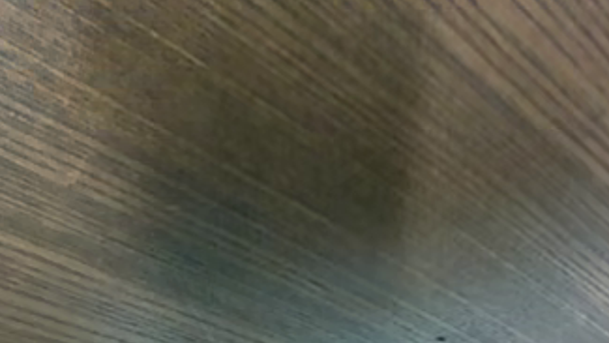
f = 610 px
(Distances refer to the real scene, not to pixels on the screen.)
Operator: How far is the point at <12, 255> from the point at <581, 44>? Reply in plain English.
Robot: Going straight from the point at <12, 255> to the point at <581, 44> covers 5.3 in.
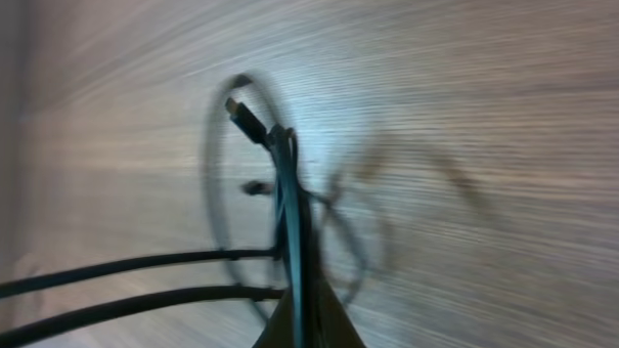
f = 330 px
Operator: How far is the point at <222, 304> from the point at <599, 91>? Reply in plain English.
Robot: Going straight from the point at <222, 304> to the point at <599, 91> covers 11.9 in.
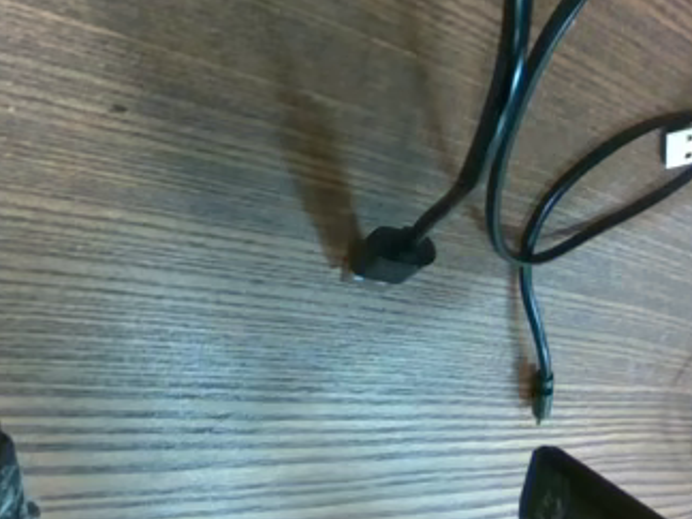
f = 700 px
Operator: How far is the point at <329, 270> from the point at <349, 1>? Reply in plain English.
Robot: Going straight from the point at <329, 270> to the point at <349, 1> covers 2.5 in.
